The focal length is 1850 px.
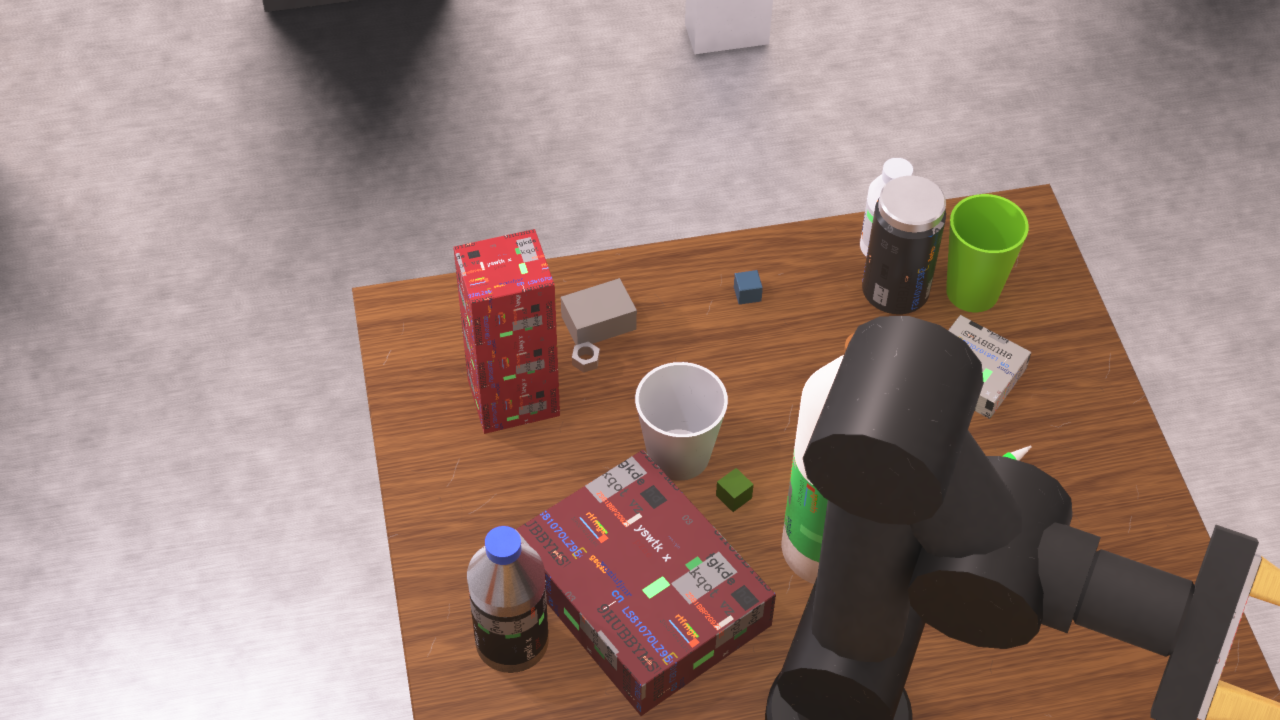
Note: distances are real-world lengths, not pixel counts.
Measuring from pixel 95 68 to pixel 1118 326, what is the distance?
6.091ft

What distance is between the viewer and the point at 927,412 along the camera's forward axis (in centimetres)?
120.4

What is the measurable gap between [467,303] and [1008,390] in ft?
1.817

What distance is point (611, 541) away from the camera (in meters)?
1.671

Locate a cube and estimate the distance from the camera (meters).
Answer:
[734,490], 1.746 meters

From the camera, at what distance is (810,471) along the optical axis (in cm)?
124.1

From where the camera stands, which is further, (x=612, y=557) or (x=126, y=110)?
(x=126, y=110)

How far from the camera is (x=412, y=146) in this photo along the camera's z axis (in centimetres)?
323.2

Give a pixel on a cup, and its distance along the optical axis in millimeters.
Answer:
[983,231], 1894 millimeters

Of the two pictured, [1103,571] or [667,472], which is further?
[667,472]

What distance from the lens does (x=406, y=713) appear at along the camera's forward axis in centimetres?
258.2

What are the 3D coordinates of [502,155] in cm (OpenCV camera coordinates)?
(-24.0, -35.7, 322.1)

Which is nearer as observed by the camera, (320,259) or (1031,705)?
(1031,705)

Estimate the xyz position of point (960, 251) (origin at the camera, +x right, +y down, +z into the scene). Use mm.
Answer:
(319, -108, 1837)

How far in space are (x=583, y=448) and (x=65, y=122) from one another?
5.953 ft

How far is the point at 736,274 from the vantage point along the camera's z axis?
1.905 meters

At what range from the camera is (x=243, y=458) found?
283.5 centimetres

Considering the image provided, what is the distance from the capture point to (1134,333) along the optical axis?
9.841ft

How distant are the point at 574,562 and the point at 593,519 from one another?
1.90 inches
